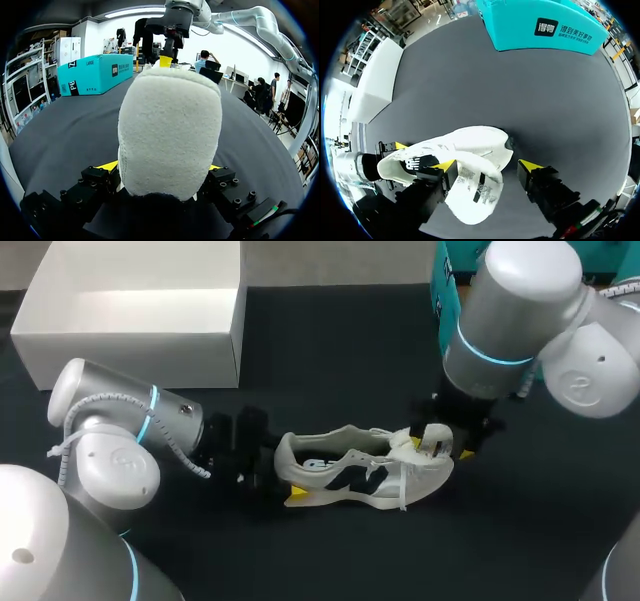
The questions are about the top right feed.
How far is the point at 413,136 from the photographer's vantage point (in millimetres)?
229

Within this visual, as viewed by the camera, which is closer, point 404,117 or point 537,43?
point 537,43

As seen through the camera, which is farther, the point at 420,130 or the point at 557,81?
the point at 420,130

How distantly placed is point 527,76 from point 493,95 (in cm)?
8.8

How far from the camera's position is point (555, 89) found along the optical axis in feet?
0.64

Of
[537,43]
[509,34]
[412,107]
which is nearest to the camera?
[509,34]

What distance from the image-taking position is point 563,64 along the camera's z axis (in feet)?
0.64

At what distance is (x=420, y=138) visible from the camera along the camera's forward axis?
0.23 meters

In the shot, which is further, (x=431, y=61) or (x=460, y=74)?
(x=431, y=61)

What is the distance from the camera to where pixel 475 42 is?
0.23 meters

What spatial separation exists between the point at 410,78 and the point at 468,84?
0.22 metres

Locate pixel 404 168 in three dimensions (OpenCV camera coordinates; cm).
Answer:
(-21.2, 11.5, 18.2)

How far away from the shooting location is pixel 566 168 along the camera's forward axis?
0.564 ft

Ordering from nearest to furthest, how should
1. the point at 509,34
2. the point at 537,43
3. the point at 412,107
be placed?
the point at 509,34, the point at 537,43, the point at 412,107

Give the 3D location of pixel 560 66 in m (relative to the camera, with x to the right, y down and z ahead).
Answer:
(0.191, -0.146, 0.196)

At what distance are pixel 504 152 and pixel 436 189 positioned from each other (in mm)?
111

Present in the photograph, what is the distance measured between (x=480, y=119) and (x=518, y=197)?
19.2 cm

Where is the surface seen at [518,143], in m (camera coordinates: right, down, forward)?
(0.059, 0.040, 0.194)

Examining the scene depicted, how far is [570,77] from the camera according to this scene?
0.623 ft

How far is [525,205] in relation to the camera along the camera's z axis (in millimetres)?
174

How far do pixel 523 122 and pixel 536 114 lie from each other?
3.3 cm

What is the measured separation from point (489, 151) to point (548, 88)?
0.604ft

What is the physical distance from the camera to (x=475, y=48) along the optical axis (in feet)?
0.76
